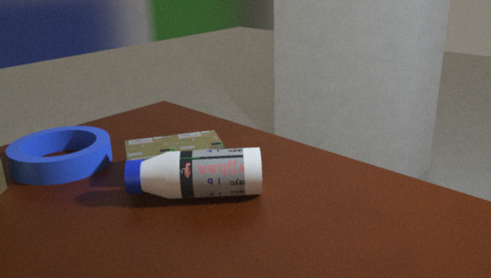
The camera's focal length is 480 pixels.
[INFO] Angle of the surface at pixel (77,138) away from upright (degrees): 0 degrees
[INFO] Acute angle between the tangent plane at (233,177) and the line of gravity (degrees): 12 degrees
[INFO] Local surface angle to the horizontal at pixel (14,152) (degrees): 0 degrees
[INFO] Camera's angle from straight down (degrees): 69 degrees
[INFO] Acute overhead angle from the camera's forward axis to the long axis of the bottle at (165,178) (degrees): 87 degrees
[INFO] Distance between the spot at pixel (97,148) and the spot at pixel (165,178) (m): 0.114 metres
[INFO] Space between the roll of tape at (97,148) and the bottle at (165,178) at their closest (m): 0.061 metres
